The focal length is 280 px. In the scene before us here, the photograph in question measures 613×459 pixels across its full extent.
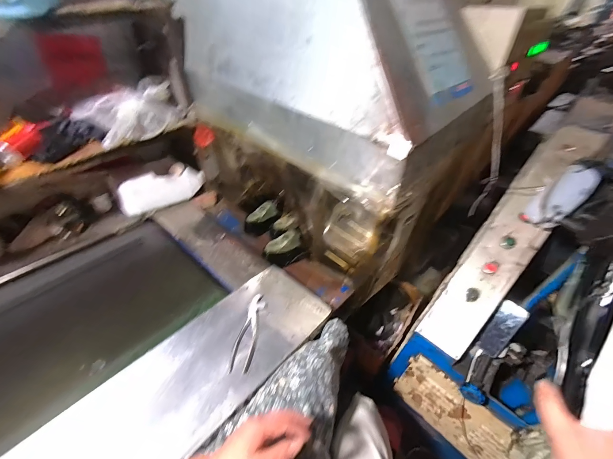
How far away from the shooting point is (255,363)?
1.992 ft

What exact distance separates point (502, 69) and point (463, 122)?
0.198 meters

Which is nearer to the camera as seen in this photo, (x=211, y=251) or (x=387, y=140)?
(x=387, y=140)

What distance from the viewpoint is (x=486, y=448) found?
84.8 cm

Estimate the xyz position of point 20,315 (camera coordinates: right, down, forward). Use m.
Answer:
(-0.733, 0.221, 0.718)

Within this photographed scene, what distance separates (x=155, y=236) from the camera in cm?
90.4

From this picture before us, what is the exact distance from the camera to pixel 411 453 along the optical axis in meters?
1.121

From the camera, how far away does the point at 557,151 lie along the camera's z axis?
82.2 centimetres

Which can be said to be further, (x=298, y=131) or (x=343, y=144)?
(x=298, y=131)

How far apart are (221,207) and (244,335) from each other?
24.68 inches

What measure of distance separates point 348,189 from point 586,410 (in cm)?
49.5

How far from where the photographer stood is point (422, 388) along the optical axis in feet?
3.012

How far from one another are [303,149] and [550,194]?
0.656 meters

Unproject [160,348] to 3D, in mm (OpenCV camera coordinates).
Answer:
(-318, 258, 609)

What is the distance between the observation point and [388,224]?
25.59 inches

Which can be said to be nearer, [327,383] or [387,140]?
[387,140]

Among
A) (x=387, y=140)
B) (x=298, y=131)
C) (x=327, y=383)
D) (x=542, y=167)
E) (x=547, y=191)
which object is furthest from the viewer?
(x=542, y=167)

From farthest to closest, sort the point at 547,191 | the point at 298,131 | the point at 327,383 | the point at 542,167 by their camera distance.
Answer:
the point at 542,167 > the point at 547,191 > the point at 298,131 > the point at 327,383

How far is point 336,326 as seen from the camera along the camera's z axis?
66.9 centimetres

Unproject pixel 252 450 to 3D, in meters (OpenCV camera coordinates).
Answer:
(-0.070, 0.287, 0.363)

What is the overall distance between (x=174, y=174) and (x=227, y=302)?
0.557 metres

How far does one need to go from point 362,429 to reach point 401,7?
0.856 m

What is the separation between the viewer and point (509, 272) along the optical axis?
770mm
